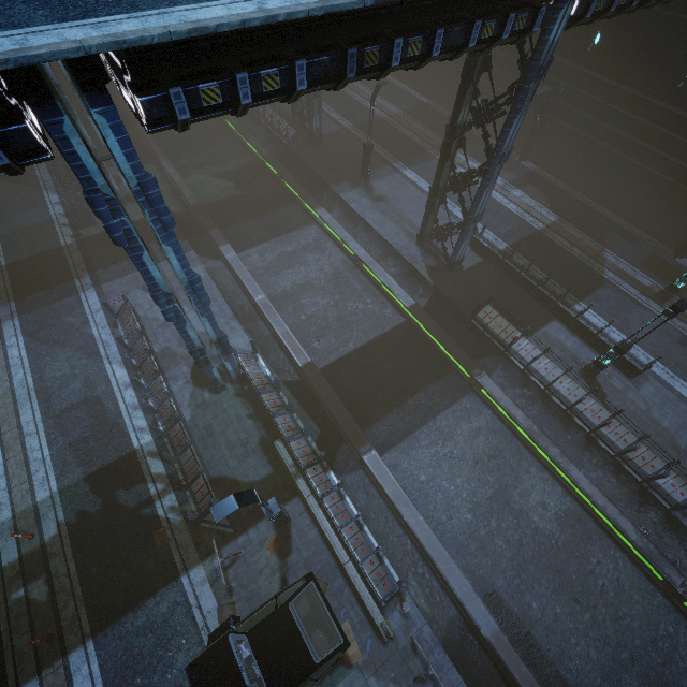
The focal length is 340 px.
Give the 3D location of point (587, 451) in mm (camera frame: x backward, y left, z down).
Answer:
(-14852, -10559, 4664)

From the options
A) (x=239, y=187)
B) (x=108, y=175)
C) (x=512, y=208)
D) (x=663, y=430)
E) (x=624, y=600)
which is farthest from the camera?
(x=239, y=187)

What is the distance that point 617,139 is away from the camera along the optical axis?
20922 millimetres

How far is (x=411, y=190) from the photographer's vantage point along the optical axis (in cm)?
2350

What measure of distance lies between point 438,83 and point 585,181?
15253 millimetres

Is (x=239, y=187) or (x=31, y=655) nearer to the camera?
(x=31, y=655)

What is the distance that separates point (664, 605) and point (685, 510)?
3529mm

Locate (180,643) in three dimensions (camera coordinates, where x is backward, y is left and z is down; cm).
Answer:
(-1066, 505, 931)

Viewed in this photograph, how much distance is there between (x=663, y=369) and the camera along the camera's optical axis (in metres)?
16.6

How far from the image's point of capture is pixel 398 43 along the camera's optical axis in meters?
8.15

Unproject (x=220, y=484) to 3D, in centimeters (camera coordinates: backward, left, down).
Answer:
(-1313, 470, 540)

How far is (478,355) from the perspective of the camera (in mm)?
17547

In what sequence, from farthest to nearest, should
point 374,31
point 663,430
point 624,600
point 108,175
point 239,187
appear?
point 239,187 → point 108,175 → point 663,430 → point 624,600 → point 374,31

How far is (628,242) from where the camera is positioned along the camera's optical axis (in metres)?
21.5

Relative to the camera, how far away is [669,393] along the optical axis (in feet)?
52.2

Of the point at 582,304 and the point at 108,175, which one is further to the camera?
the point at 108,175

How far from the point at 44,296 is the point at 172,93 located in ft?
54.6

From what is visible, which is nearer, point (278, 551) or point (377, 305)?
point (278, 551)

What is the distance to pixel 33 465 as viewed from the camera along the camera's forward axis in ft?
43.5

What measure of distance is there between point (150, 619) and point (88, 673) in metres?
1.92

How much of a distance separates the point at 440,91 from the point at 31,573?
3939 centimetres

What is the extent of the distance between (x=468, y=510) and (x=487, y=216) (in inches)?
698

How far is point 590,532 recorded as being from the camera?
539 inches
